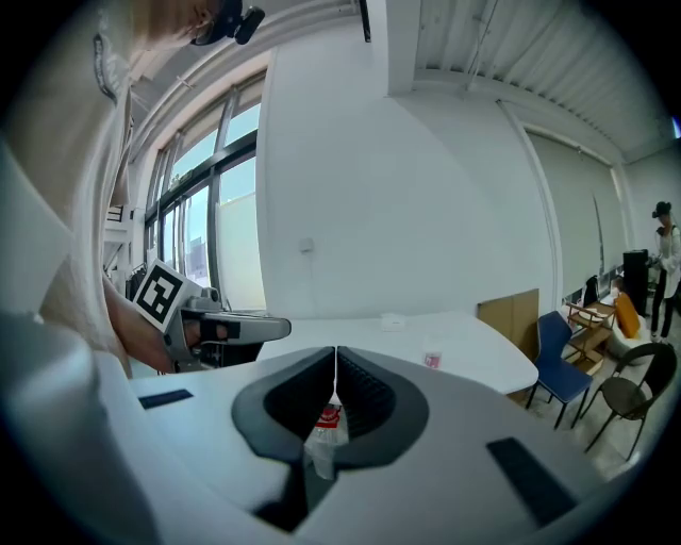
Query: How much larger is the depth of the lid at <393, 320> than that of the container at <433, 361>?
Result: It's 316 mm deeper.
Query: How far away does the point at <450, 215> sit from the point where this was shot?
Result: Looks like 852 mm.
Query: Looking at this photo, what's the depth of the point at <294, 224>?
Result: I'd estimate 1046 mm.
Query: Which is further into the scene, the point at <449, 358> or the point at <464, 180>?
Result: Farther: the point at <464, 180>
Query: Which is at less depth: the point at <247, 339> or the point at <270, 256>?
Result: The point at <247, 339> is nearer.
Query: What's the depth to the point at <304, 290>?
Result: 1046 mm.
